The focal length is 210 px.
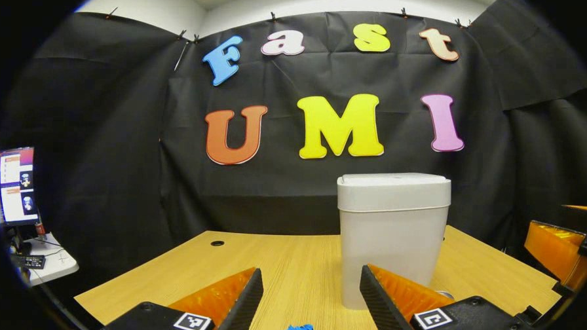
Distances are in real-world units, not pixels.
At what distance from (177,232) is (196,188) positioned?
27.3cm

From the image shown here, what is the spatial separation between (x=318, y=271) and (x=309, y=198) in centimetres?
34.6

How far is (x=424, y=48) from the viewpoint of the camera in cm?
72.6

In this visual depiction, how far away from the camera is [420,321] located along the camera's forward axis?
0.168 feet

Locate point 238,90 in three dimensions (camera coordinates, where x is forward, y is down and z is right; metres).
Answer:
(0.881, -0.387, -0.256)

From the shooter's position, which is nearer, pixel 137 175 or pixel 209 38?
pixel 137 175

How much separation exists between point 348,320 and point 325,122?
0.744 metres

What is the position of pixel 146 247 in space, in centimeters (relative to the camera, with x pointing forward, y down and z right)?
(70.5, 39.0, -67.9)

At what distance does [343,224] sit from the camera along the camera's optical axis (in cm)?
29.0

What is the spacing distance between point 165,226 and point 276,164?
0.640 metres

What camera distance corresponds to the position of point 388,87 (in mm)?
785

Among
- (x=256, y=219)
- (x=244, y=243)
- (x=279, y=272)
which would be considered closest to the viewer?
(x=279, y=272)

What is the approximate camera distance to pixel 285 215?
775mm

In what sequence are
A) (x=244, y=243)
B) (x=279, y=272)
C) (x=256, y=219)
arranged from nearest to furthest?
(x=279, y=272) < (x=244, y=243) < (x=256, y=219)

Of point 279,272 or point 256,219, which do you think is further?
point 256,219

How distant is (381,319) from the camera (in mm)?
78

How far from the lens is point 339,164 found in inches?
30.77

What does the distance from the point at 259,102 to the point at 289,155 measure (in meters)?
0.302

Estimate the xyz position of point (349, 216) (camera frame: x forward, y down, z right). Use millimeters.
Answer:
(281, 82, 79)

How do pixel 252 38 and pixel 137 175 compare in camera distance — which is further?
pixel 252 38

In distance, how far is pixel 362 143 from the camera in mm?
780

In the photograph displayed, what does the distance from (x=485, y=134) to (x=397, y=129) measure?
0.443m

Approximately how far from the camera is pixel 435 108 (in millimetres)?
710
